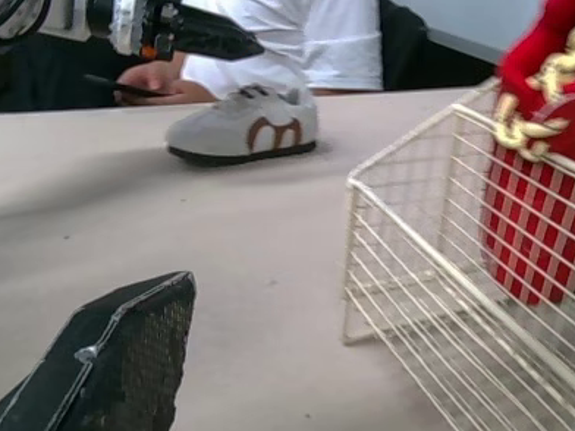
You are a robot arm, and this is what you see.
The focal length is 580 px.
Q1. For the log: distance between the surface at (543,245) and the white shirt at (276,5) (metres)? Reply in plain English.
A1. Measured in 3D, the distance from the surface at (543,245) to the white shirt at (276,5) is 0.852 meters.

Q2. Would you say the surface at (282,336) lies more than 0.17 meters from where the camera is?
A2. yes

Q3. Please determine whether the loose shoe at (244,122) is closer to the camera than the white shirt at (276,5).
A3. yes

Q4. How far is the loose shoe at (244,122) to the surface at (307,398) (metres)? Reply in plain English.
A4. The loose shoe at (244,122) and the surface at (307,398) are 0.321 meters apart.

